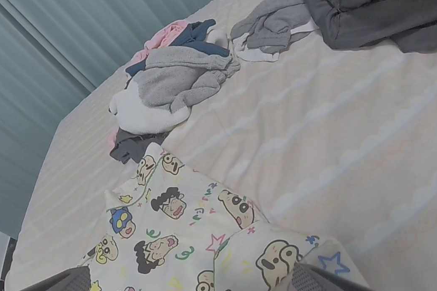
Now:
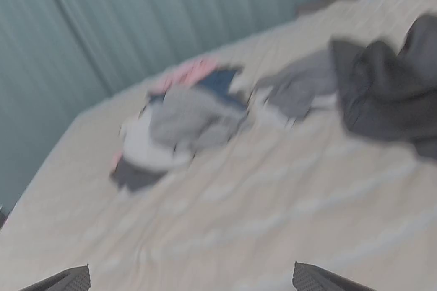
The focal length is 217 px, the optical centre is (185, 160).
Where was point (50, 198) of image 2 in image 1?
[55, 201]
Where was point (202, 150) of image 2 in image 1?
[197, 101]
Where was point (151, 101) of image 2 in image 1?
[133, 74]
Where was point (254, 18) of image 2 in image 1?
out of view
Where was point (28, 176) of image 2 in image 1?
[27, 199]
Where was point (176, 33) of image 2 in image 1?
[137, 17]
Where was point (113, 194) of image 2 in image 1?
[120, 170]
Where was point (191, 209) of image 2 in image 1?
[206, 152]
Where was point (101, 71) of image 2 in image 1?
[72, 73]
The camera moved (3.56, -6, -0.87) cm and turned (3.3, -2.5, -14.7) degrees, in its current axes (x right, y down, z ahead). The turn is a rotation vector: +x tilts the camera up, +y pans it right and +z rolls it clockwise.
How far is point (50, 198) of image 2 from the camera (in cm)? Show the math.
Match in image 1: (55, 201)
Lens distortion: too large to triangulate
Depth by eye ≈ 59.3 cm
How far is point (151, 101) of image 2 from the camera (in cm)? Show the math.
Match in image 1: (133, 74)
Lens distortion: too large to triangulate
Depth by eye ≈ 51.8 cm
